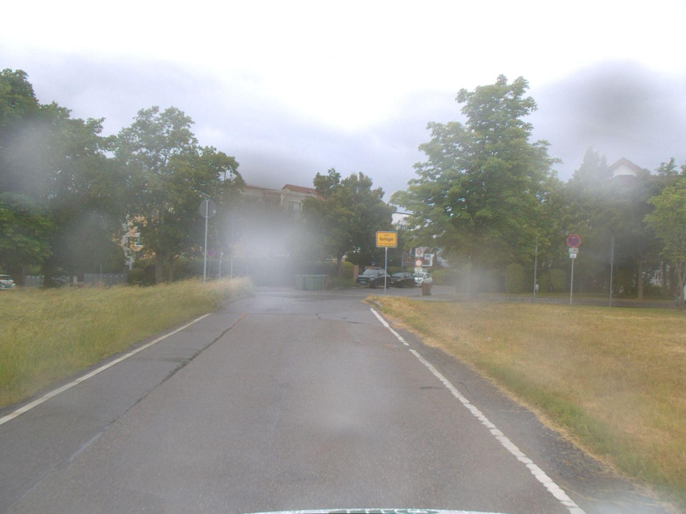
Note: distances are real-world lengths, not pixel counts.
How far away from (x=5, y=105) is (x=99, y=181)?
262 inches

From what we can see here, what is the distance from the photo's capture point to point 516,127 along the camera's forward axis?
30.3 metres

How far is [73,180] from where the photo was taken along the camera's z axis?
4318 cm

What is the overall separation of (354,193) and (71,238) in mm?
23072

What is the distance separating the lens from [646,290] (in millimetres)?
46033

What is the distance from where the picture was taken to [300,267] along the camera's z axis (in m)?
56.1

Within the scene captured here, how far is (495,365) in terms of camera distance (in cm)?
972

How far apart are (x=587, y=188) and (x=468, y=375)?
39.6 meters

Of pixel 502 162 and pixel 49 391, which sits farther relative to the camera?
pixel 502 162

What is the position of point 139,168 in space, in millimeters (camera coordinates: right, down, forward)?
(-11013, -4610, 37601)

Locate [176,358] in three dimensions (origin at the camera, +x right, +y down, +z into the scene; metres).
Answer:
(-2.55, 1.47, 10.58)

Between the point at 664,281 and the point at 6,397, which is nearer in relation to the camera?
the point at 6,397

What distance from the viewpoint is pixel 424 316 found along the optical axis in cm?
1765

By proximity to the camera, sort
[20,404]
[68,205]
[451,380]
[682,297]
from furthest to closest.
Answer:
[68,205] > [682,297] > [451,380] > [20,404]

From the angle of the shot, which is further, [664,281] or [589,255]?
[664,281]

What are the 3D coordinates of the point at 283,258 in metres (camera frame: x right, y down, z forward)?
(-5.54, 0.10, 64.79)

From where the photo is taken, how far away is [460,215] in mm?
29951

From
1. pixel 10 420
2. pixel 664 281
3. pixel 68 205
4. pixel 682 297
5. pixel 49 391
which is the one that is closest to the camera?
pixel 10 420

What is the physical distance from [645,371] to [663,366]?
0.66 metres

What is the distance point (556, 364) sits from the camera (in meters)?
10.2

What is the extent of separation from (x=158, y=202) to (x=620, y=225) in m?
25.1

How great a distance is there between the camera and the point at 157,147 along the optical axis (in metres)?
36.7

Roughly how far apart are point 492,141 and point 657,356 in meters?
20.1
